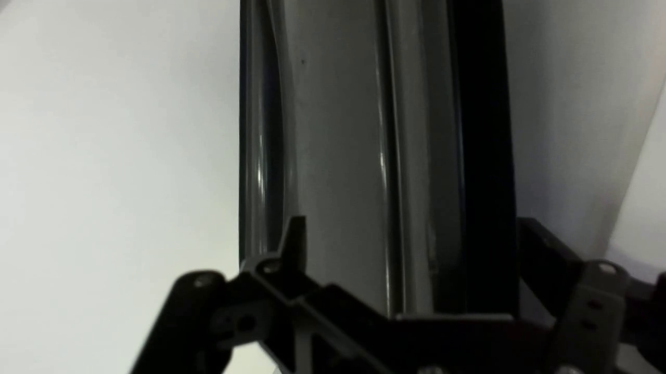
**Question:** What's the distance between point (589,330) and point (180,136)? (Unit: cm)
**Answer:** My estimate is 65 cm.

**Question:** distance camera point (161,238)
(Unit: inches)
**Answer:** 24 in from the camera.

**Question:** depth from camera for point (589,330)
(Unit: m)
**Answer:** I'd say 0.08 m.

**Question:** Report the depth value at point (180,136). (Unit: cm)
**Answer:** Estimated at 64 cm.

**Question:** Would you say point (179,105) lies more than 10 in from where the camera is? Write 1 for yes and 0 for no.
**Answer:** 1

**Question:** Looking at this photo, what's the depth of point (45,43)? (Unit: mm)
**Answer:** About 587 mm.

